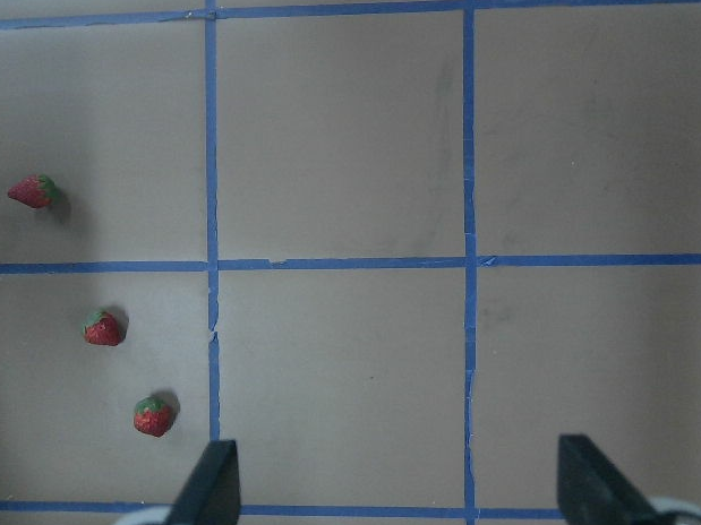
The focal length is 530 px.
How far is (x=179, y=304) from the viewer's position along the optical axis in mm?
508

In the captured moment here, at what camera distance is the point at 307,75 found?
499mm

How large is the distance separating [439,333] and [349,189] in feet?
0.524

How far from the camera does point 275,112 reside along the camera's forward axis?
501 mm

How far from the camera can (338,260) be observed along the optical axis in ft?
1.633

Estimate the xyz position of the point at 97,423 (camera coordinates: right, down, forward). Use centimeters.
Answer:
(-24.6, 15.7, 51.2)

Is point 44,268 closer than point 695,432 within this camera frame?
No

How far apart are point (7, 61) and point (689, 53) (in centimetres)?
65.2

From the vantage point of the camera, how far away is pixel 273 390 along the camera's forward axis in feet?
1.646

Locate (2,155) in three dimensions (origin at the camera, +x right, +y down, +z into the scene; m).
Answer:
(-0.344, -0.106, 0.519)

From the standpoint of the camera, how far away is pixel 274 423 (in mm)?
501

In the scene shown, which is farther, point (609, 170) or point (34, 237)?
point (34, 237)

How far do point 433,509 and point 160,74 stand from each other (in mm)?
491

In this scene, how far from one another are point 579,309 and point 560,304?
18mm

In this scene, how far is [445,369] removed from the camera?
49.1cm

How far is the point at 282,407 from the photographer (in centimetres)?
50.1

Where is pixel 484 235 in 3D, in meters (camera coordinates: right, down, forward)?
(0.125, -0.025, 0.489)

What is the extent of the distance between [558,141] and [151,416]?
17.86 inches

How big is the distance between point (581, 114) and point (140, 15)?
431 mm

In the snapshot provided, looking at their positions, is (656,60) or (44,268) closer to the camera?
(656,60)

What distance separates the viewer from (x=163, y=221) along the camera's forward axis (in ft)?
1.671
